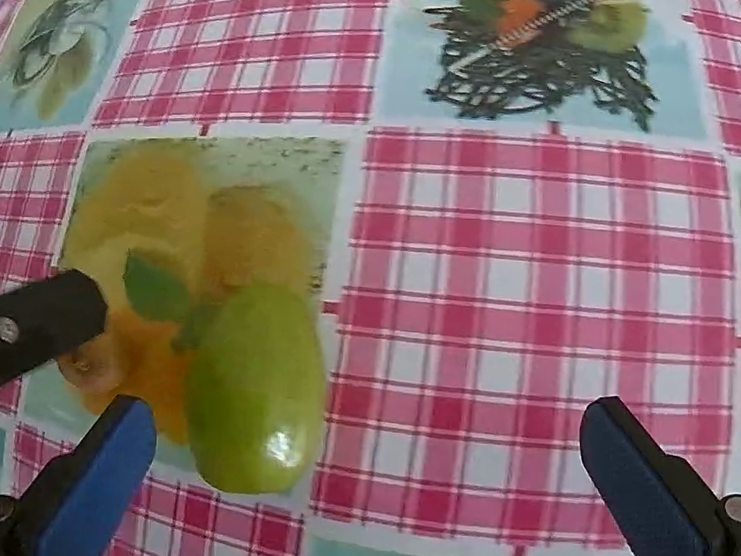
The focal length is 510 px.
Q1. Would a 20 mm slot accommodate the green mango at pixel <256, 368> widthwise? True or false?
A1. false

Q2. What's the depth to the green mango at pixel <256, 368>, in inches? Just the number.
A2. 4.7

